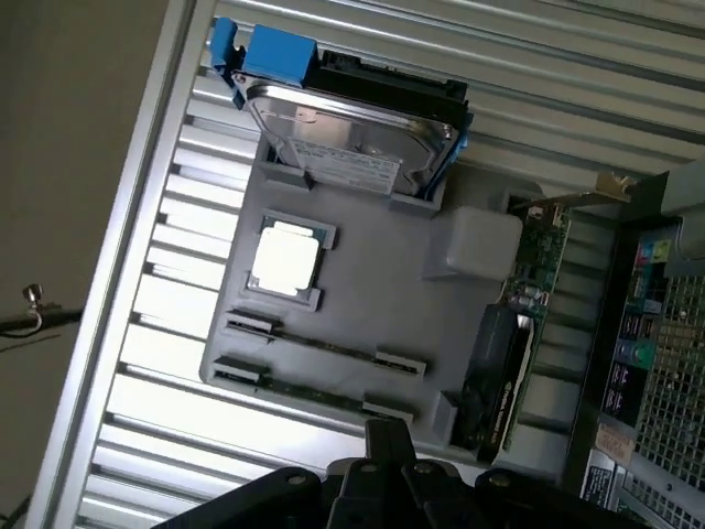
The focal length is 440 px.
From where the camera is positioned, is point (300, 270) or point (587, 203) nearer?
point (587, 203)

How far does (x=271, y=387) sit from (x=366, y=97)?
20.8 centimetres

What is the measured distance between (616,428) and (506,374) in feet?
0.355

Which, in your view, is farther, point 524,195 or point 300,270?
point 300,270

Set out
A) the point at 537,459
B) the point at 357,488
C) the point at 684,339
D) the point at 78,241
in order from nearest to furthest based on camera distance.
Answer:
the point at 357,488
the point at 684,339
the point at 537,459
the point at 78,241

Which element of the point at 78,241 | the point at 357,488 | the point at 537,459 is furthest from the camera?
the point at 78,241

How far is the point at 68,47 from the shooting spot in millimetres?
1274

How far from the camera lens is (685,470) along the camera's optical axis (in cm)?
22.5

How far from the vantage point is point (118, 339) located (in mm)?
334

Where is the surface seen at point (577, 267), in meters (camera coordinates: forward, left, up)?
(0.330, -0.173, 0.002)

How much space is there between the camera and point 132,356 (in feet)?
1.094

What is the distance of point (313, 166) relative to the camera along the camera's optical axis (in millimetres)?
279

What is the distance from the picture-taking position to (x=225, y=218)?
1.104 feet

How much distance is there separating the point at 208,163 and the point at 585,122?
296 mm

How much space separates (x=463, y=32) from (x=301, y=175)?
0.183 metres

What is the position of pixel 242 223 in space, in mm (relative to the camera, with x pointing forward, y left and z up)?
(328, 82, 35)

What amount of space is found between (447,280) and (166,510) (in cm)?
27.7

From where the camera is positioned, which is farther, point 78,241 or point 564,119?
point 78,241

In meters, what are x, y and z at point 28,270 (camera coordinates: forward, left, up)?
(1.242, 0.937, -0.003)

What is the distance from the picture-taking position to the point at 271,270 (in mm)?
311

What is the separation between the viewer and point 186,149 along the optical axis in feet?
1.116

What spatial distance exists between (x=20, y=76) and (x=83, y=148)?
30.5 cm

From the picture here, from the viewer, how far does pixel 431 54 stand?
341 mm
